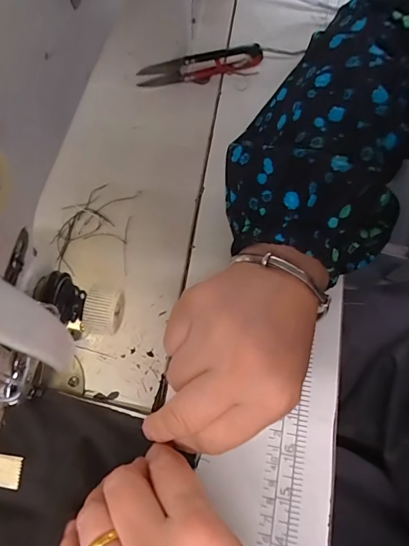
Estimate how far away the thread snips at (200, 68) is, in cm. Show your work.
Endpoints: (137, 82), (263, 58)
Physical size ≈ 10.7 cm
Size in pixels = √((263 − 137)² + (82 − 58)²) = 128 px
Focal length ≈ 400 px
Depth = focal length × physical size / size in pixels = 400 × 10.7 / 128 = 33.4 cm
